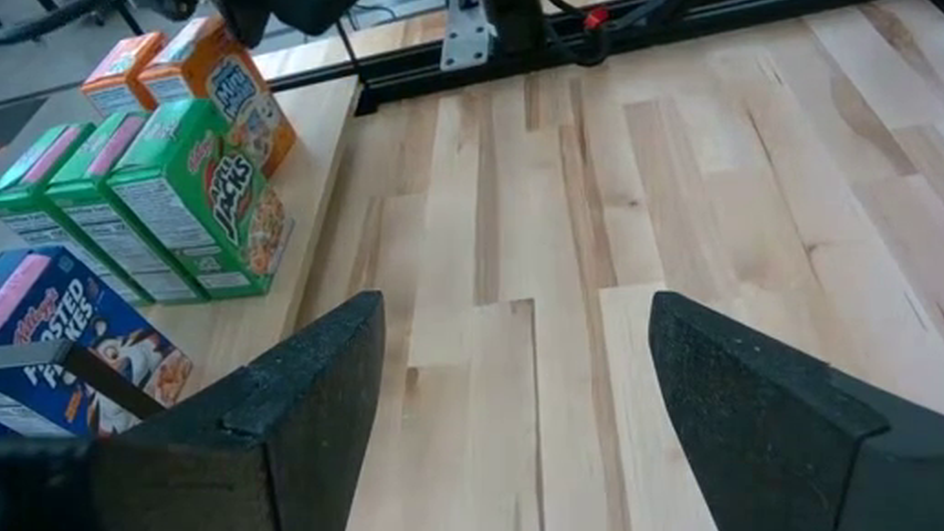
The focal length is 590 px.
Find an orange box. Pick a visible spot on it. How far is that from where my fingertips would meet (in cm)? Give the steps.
Where the fingertips would meet: pixel (520, 316), depth ≈ 11.0 cm
Orange box: pixel (201, 68), depth ≈ 44.7 cm
Forward = object depth - fingertip depth = 44.7 - 11.0 = 33.7 cm
Right of the fingertips ≈ -21.0 cm
Down from the fingertips ≈ -12.9 cm
Total distance = √(forward² + right² + down²) = √(33.7² + (-21.0)² + (-12.9)²) = 41.8 cm
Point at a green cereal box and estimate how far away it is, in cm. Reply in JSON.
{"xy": [187, 179], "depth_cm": 35.1}
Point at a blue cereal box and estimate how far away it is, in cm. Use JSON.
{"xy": [44, 300], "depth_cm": 29.2}
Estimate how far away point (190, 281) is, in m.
0.408
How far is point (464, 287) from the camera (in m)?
0.431
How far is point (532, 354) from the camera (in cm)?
37.8
